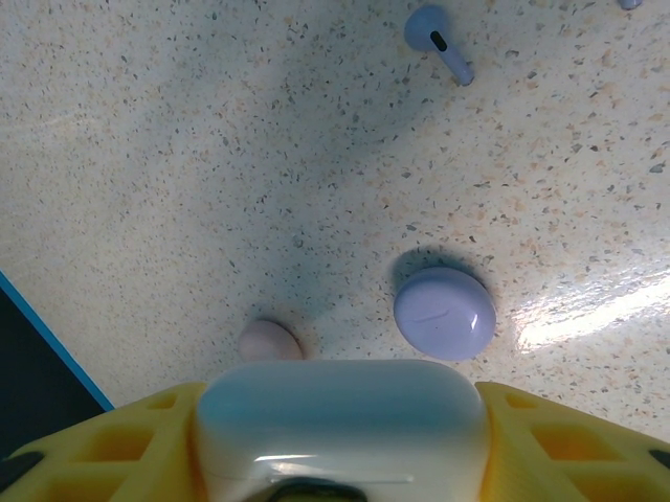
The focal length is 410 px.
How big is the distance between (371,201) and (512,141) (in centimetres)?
7.1

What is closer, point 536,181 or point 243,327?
point 536,181

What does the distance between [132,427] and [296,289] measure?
190mm

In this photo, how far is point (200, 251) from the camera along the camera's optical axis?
0.963 feet

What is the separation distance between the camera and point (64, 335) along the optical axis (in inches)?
20.19

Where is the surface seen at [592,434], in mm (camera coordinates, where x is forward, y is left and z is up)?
(69, -44, -31)

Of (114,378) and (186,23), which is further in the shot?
(114,378)

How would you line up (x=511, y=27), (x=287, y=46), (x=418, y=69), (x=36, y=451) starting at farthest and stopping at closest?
(x=287, y=46)
(x=418, y=69)
(x=511, y=27)
(x=36, y=451)

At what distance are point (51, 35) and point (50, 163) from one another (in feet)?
0.372

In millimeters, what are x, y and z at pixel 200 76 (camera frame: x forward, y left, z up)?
(223, 74, 98)

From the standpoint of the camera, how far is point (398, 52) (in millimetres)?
168

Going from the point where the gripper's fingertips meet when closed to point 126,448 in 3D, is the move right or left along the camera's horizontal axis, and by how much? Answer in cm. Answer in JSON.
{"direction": "left", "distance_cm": 3.9}

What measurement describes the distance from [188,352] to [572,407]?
302 mm

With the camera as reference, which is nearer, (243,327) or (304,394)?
(304,394)

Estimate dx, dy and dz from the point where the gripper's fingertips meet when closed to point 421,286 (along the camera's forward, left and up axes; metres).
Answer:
(0.100, -0.038, 0.020)

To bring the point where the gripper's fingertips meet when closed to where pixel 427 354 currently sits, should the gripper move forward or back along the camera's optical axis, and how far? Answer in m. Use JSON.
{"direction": "forward", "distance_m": 0.113}

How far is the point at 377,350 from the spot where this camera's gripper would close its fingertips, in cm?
16.1

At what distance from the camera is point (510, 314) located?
195 millimetres

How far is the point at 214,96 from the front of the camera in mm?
225

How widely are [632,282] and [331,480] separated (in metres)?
0.153

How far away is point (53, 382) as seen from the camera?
22.72 inches

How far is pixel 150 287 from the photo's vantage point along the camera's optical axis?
1.156 ft

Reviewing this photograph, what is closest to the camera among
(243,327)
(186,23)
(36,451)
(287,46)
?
(36,451)

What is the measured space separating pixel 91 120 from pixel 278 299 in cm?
18.5

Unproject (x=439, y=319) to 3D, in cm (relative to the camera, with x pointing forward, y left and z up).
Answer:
(19.2, -4.8, -3.0)

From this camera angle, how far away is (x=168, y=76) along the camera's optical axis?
23.5cm

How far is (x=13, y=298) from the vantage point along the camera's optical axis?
57.6cm
